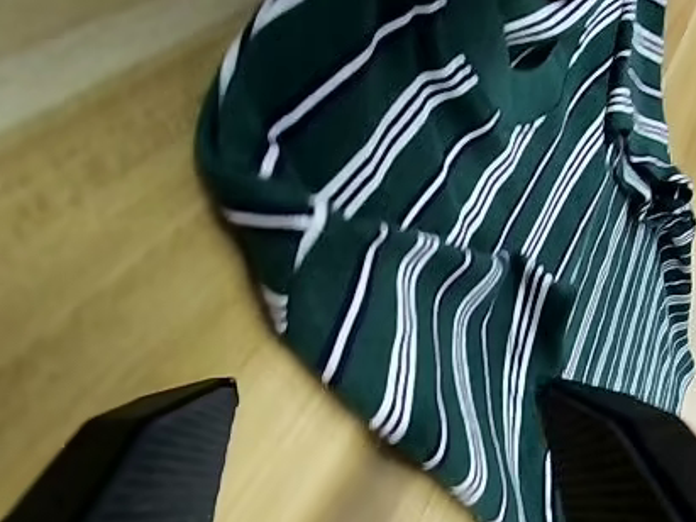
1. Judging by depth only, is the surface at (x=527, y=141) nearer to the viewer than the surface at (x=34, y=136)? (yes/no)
no
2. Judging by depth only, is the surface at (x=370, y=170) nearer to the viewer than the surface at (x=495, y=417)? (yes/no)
yes
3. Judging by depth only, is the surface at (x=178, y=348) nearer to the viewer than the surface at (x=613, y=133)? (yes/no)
yes
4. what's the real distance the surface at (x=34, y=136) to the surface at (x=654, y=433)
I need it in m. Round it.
about 0.10 m
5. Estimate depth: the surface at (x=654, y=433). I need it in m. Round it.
about 0.06 m
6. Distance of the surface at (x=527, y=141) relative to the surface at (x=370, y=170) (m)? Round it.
about 0.10 m
